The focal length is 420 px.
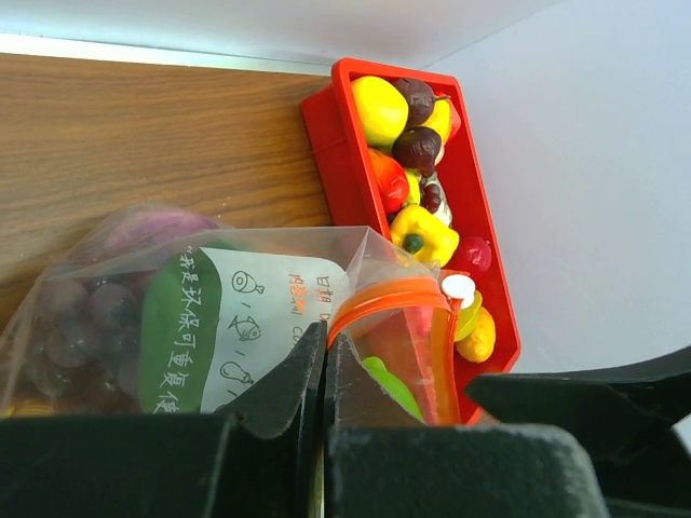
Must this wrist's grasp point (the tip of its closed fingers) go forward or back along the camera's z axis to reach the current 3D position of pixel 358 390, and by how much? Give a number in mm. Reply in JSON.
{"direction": "back", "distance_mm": 61}

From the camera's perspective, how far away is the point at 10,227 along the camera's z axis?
25.1 cm

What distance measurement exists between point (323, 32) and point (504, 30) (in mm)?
333

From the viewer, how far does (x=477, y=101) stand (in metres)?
0.68

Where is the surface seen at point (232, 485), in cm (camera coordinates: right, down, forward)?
(-1.1, 2.0, 3.8)

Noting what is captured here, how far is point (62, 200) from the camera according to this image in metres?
0.27

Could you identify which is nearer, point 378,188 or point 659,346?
point 378,188

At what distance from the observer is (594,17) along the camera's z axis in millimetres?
565

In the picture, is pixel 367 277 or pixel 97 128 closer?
pixel 367 277

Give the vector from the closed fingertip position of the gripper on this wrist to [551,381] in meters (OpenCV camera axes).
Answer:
(0.103, 0.032, 0.050)

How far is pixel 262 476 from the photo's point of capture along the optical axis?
4.8 cm

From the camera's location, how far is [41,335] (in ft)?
0.83

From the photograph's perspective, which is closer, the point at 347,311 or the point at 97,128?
the point at 347,311

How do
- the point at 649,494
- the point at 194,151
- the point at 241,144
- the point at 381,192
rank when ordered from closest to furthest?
1. the point at 649,494
2. the point at 194,151
3. the point at 241,144
4. the point at 381,192

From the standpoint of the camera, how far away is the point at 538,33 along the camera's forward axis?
607mm

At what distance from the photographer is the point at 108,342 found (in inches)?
9.47

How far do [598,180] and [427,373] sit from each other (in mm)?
584

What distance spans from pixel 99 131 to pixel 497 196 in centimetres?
59.2

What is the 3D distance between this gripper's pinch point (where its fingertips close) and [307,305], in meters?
0.03

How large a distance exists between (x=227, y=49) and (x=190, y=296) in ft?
1.07

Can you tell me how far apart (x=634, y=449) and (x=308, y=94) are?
1.429ft

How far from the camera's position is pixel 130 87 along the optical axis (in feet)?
1.05

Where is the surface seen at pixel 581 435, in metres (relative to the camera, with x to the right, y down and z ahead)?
(0.110, 0.083, 0.200)

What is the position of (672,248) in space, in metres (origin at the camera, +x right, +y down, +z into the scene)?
(0.456, -0.020, 0.593)

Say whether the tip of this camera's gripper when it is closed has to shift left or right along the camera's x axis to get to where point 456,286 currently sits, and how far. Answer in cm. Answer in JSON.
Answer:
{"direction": "right", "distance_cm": 5.9}

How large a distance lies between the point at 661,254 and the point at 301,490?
70.7 centimetres

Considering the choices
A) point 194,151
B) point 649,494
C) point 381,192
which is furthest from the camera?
point 381,192
